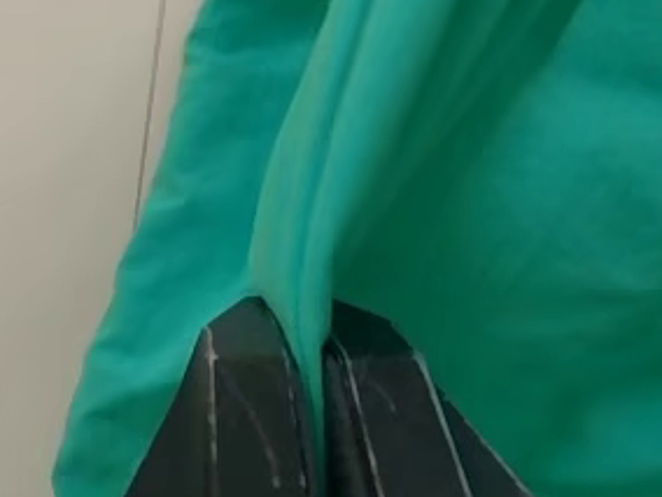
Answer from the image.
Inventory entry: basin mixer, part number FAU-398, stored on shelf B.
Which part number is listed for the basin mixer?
FAU-398

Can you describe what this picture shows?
Two dark gripper fingers are pinching a fold of teal green fabric that lies on a pale surface with a thin dark line running along it.

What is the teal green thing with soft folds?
It is a piece of cloth or a garment.

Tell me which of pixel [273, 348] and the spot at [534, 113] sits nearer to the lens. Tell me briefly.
pixel [273, 348]

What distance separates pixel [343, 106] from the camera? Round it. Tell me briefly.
Roughly 0.08 m from the viewpoint.

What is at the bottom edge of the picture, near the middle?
Two dark gripper fingers

